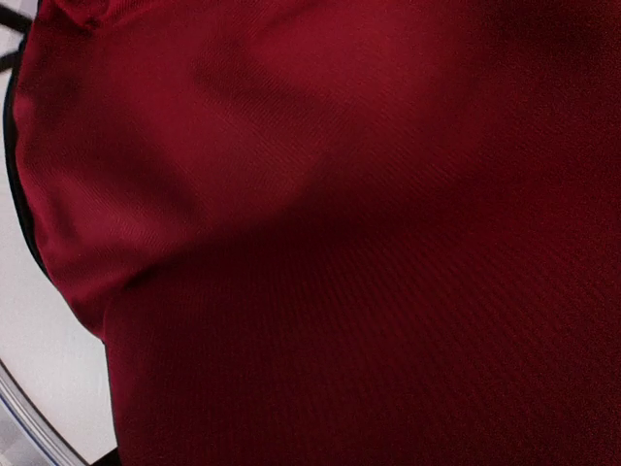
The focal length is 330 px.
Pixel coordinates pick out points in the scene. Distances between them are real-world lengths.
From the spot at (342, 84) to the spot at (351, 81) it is 0.3 cm.
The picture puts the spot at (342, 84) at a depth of 9.8 cm.
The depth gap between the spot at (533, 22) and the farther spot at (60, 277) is 3.5 cm.
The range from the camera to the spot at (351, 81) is 9.8 cm.
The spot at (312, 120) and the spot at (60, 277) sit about 11.9 cm from each other.
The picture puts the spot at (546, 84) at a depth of 8.3 cm.
